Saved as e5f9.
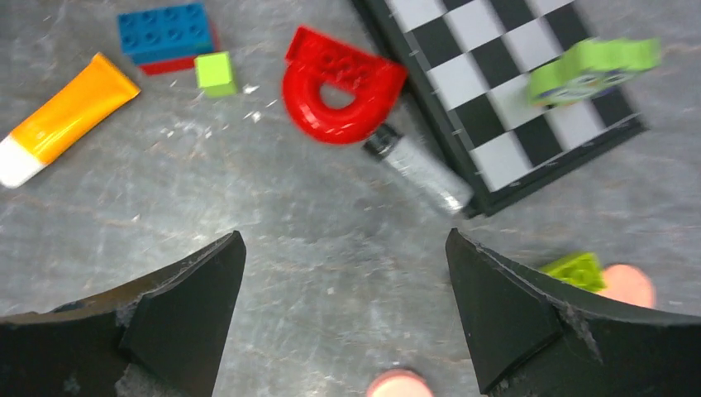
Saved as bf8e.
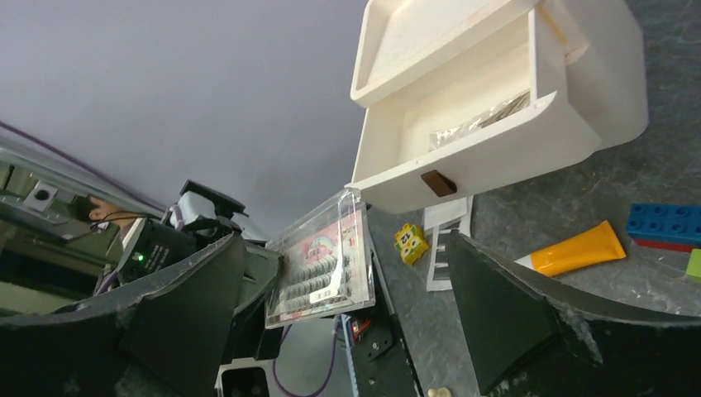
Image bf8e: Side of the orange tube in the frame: right.
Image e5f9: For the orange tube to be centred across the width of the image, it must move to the right.
